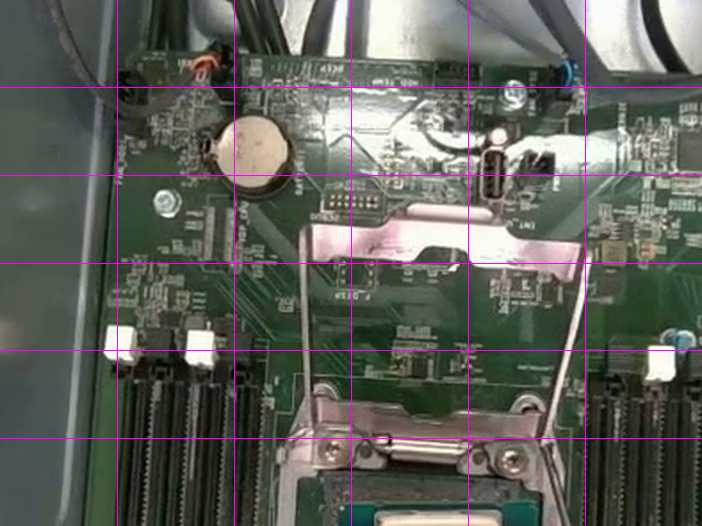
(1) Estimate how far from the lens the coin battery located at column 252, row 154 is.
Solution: I'd say 19.6 centimetres.
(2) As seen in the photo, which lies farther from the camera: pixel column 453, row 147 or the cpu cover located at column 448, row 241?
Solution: Pixel column 453, row 147 is the more distant one.
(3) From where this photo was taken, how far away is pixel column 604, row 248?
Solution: 18.8 centimetres.
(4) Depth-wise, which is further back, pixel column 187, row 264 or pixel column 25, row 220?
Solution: Farther: pixel column 187, row 264
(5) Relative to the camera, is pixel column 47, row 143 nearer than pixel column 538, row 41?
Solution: yes
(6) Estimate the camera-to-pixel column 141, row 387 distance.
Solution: I'd say 19.1 centimetres.
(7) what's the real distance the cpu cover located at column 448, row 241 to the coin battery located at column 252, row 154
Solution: Just about 7.2 centimetres.
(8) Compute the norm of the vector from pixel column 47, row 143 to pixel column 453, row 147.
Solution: roughly 10.3 centimetres
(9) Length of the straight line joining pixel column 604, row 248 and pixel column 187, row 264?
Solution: 11.4 centimetres or so.
